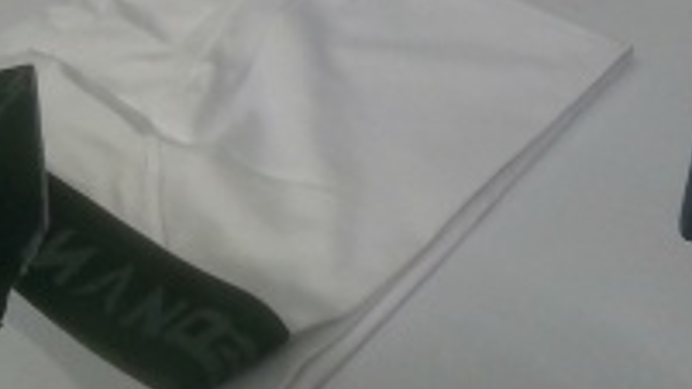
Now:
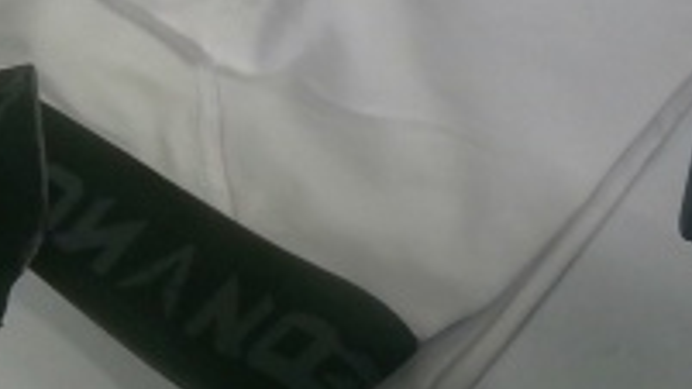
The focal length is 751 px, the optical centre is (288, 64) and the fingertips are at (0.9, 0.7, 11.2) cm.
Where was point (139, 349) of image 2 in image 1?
[85, 338]
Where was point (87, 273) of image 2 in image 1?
[50, 284]
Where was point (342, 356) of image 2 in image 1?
[232, 336]
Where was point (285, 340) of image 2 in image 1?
[192, 325]
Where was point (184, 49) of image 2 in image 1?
[137, 122]
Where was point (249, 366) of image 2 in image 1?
[164, 342]
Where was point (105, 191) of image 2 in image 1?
[67, 223]
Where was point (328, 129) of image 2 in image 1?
[243, 186]
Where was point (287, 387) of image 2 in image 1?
[190, 354]
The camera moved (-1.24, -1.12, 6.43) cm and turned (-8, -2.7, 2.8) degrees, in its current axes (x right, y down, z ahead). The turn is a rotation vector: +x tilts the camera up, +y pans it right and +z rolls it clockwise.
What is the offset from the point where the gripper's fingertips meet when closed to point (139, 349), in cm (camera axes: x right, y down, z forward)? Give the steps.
Same point in image 1: (85, 338)
Lens distortion: small
Corrected for the turn = (85, 338) rotated by (8, 2.7, -2.8) degrees = (140, 230)
Parallax in y = 230 - 349 = -119 px
Pixels from centre = 230 - 64 = 166 px
Depth = (focal length * move down - pixels from centre * move ahead) / parallax = (751 * (-1.12) - 166 * 6.43) / (-119) = (-841.12 - 1067.38) / (-119) = -1908.5 / (-119) = 16.0 cm
Right of the camera = (x - centre x) * depth / focal length = (139 - 288) * 16.0 / 751 = -3.2 cm
Down from the camera = (y - centre y) * depth / focal length = (349 - 64) * 16.0 / 751 = 6.1 cm
Offset = (right, down, depth) - fingertips = (-3.2, 6.1, 16.0) - (0.9, 0.7, 11.2) = (-4.1, 5.4, 4.8) cm
If I closed now, would that point be between the fingertips? no
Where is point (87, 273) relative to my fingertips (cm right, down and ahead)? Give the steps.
Same point in image 1: (50, 284)
Lens distortion: small
Corrected for the turn = (50, 284) rotated by (8, 2.7, -2.8) degrees = (103, 182)
Parallax in y = 182 - 273 = -91 px
Pixels from centre = 182 - 64 = 118 px
Depth = (focal length * move down - pixels from centre * move ahead) / parallax = (751 * (-1.12) - 118 * 6.43) / (-91) = (-841.12 - 758.74) / (-91) = -1599.86 / (-91) = 17.6 cm
Right of the camera = (x - centre x) * depth / focal length = (87 - 288) * 17.6 / 751 = -4.7 cm
Down from the camera = (y - centre y) * depth / focal length = (273 - 64) * 17.6 / 751 = 4.9 cm
Offset = (right, down, depth) - fingertips = (-4.7, 4.9, 17.6) - (0.9, 0.7, 11.2) = (-5.6, 4.2, 6.4) cm
If I closed now, would that point be between the fingertips? no
